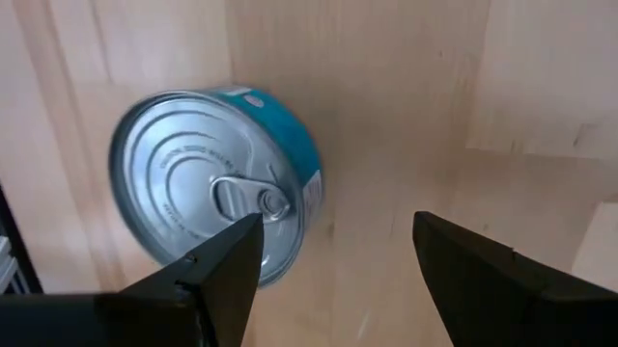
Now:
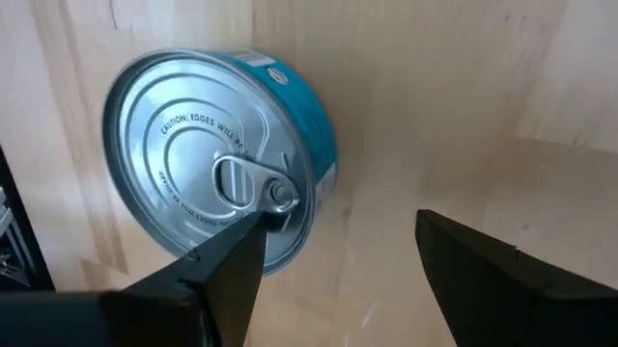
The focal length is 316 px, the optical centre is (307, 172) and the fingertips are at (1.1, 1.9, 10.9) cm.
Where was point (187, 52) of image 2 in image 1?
[178, 95]
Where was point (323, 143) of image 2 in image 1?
[304, 153]
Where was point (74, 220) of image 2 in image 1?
[79, 263]
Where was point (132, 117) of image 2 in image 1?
[135, 155]
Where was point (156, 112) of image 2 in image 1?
[155, 148]
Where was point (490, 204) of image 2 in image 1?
[453, 207]
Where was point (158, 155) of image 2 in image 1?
[161, 187]
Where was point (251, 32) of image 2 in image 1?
[230, 72]
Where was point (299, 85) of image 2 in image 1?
[275, 107]
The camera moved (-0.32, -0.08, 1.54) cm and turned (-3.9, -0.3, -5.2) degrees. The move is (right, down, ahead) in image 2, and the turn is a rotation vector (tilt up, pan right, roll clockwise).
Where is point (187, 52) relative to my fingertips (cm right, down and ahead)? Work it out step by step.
Match in image 1: (178, 95)
Lens distortion: small
Without the rotation = (178, 95) rotated by (3.9, 0.3, 5.2) degrees = (186, 60)
Parallax in y = 60 − 52 = 8 px, too small to triangulate
Depth ≈ 9.2 cm
Right of the camera = (x − centre x) × depth / focal length = (187 − 307) × 9.2 / 316 = -3.5 cm
Down from the camera = (y − centre y) × depth / focal length = (52 − 172) × 9.2 / 316 = -3.5 cm
Offset = (right, down, depth) − fingertips = (-3.5, -3.5, 9.2) − (1.1, 1.9, 10.9) = (-4.6, -5.4, -1.7) cm
Is that point where the fingertips would close? no
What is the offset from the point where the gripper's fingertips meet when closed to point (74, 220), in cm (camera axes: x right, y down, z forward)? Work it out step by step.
Match in image 1: (79, 263)
Lens distortion: small
Without the rotation = (79, 263) rotated by (3.9, 0.3, 5.2) degrees = (79, 219)
Parallax in x = 79 − 74 = 5 px, too small to triangulate
Depth ≈ 20.1 cm
Right of the camera ≈ -15.0 cm
Down from the camera ≈ 3.1 cm
Offset = (right, down, depth) − fingertips = (-15.0, 3.1, 20.1) − (1.1, 1.9, 10.9) = (-16.1, 1.2, 9.2) cm
Is that point where the fingertips would close? no
